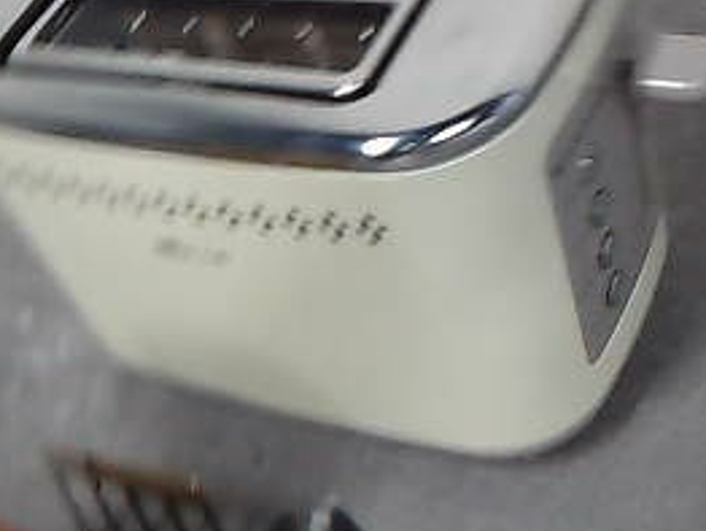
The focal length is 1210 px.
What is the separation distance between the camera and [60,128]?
41.2 cm

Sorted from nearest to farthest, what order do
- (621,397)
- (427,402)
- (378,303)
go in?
(378,303)
(427,402)
(621,397)

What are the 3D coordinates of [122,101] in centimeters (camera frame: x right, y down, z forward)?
(-7.6, -5.4, 40.2)

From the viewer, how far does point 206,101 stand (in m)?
0.39

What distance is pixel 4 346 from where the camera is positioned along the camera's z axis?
1.998 feet

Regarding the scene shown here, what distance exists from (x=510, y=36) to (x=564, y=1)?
2.3cm

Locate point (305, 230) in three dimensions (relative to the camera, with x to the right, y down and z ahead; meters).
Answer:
(-0.015, -0.011, 0.393)

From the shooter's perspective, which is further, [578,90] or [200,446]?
[200,446]

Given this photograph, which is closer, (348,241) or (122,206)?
(348,241)

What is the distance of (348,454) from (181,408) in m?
0.09

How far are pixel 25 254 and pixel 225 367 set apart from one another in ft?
0.67

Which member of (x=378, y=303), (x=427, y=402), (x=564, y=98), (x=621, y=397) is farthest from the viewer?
(x=621, y=397)

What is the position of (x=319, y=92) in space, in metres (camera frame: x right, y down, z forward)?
(-0.010, -0.053, 0.374)

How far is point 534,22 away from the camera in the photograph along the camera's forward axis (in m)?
0.37

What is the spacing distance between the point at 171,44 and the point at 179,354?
136 mm

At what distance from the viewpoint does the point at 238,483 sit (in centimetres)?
51.2

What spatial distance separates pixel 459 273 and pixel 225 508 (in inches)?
6.97

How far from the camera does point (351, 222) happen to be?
0.38 m

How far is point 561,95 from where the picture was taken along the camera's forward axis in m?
0.38

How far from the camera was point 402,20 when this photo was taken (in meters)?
0.39

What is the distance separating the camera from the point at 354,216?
0.38 metres

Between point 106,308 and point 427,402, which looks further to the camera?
point 106,308

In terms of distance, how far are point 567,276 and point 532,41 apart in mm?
87
